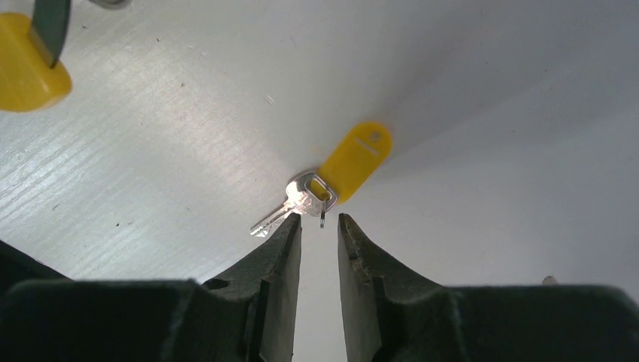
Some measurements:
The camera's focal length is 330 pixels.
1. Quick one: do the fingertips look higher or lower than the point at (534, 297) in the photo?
Higher.
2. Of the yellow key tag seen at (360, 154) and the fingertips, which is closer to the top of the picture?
The yellow key tag seen at (360, 154).
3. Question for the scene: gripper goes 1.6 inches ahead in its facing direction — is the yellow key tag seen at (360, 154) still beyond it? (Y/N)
N.
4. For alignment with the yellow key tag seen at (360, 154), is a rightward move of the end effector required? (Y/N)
Y.
